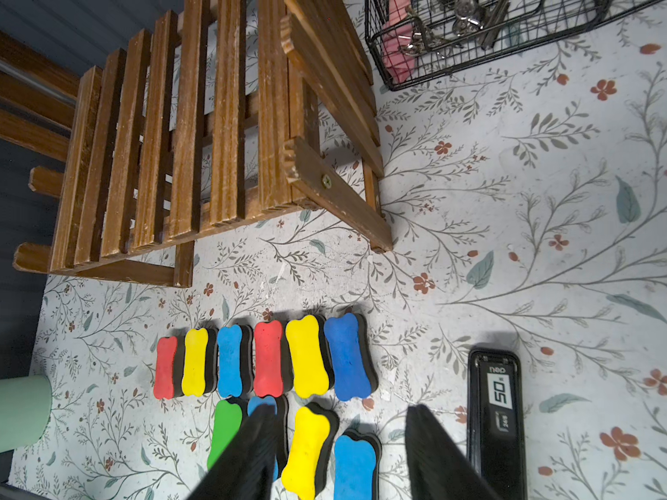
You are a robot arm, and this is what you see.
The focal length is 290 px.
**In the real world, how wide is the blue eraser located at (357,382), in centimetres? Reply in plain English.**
Around 3.6cm, I'd say.

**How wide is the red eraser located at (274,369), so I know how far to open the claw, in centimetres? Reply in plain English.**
Maybe 3.8cm.

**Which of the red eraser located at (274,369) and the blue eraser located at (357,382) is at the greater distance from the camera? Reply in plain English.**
The red eraser is the more distant one.

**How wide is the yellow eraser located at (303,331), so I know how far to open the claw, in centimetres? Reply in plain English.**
It measures about 3.9cm.

